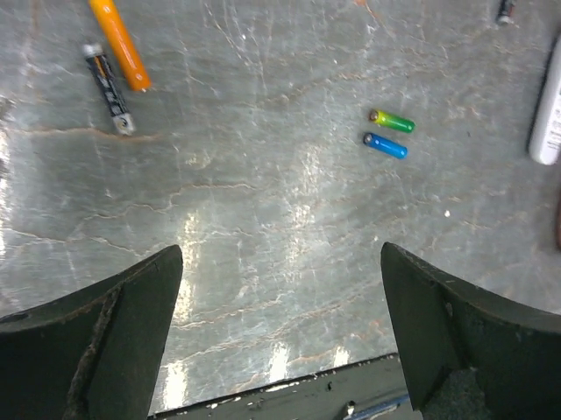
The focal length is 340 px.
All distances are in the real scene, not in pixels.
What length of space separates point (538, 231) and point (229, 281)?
0.446 meters

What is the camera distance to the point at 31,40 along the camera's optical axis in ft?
0.502

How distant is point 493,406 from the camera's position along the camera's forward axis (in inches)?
2.89

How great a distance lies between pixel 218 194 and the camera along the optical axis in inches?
8.49

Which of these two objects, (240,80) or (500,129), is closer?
(240,80)

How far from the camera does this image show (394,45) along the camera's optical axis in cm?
25.9

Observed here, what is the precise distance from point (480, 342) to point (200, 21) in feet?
0.641

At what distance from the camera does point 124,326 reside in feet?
0.304

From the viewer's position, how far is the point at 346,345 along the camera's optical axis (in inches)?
12.32

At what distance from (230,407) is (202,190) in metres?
0.170

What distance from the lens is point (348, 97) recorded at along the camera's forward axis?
24.9 cm

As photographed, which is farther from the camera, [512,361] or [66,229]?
[66,229]

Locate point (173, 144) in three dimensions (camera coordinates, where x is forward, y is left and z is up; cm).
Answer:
(19.5, 6.4, 3.8)

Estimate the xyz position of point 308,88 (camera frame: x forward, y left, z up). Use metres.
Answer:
(0.231, -0.015, 0.082)

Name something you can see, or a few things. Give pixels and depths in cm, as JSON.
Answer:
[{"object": "orange-red battery", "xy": [118, 42], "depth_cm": 16.2}, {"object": "blue battery", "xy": [386, 145], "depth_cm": 26.6}, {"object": "green battery", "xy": [392, 121], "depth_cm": 26.3}, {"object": "dark labelled battery", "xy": [108, 77], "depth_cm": 16.3}]

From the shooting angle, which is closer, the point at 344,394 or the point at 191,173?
the point at 191,173

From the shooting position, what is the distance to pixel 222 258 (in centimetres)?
22.7

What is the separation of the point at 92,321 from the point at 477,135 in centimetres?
36.7
